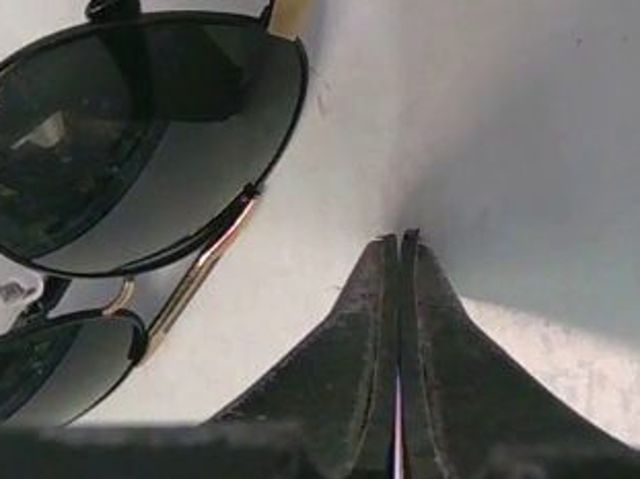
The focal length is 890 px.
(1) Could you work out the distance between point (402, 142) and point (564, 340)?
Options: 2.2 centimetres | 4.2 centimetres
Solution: 4.2 centimetres
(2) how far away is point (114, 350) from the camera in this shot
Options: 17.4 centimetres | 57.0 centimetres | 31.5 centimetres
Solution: 17.4 centimetres
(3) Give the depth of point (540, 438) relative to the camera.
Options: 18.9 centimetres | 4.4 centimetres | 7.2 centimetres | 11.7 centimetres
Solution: 7.2 centimetres
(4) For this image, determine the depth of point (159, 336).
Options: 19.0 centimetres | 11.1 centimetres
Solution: 19.0 centimetres
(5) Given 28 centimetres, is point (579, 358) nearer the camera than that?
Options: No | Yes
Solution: Yes
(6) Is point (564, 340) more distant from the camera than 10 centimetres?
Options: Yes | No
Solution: Yes
